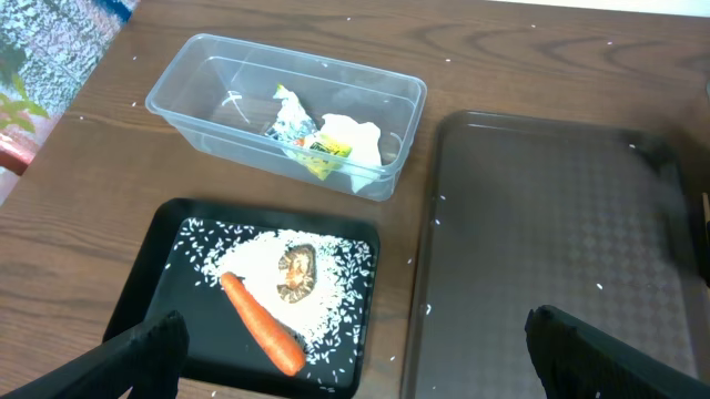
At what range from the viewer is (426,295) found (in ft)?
1.32

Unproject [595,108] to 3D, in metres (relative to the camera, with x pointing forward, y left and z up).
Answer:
(0.496, -0.330, 0.127)

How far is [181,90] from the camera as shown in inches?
18.31

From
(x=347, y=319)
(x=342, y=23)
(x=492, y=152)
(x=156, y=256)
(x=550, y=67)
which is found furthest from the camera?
(x=342, y=23)

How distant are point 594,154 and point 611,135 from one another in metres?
0.04

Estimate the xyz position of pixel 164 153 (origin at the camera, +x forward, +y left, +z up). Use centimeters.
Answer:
(50.8, 27.4, 6.5)

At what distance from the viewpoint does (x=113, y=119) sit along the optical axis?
1.783 feet

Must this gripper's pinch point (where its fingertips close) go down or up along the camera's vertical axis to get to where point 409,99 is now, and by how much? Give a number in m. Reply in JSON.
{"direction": "up", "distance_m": 0.153}

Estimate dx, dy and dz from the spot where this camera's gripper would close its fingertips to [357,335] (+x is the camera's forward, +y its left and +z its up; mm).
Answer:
(292, -1, -112)

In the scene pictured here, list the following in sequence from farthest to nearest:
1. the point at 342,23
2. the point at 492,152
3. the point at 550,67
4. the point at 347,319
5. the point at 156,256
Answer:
the point at 342,23
the point at 550,67
the point at 492,152
the point at 156,256
the point at 347,319

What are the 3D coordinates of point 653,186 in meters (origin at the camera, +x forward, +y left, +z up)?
(0.438, -0.364, 0.016)

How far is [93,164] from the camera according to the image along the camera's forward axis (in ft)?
1.67

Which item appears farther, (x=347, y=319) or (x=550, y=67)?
(x=550, y=67)

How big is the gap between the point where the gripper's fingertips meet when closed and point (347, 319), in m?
0.32

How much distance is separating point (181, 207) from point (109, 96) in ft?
0.88

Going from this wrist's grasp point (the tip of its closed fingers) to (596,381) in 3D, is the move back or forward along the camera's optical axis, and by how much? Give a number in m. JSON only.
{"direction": "back", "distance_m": 0.024}

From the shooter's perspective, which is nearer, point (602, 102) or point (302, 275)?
point (302, 275)

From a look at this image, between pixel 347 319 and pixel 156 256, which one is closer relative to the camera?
pixel 347 319

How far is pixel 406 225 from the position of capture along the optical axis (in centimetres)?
43.9

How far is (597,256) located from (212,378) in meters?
0.44

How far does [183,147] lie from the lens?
511mm

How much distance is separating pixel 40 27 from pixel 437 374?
69.9 centimetres

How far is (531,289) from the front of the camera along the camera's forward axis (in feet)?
1.30

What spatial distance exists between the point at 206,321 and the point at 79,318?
0.16m

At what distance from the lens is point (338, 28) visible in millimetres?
595

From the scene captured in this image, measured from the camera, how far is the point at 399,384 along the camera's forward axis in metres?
0.37

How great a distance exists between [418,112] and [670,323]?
34.4cm
